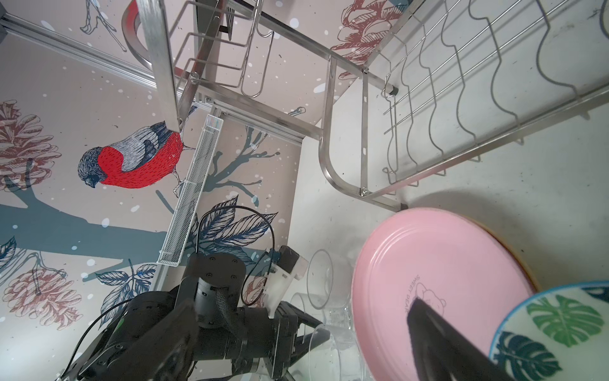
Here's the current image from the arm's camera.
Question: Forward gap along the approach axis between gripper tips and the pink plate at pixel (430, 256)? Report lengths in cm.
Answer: 12.7 centimetres

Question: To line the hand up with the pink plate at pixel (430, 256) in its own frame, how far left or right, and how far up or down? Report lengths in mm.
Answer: right 151 millimetres, down 93 millimetres

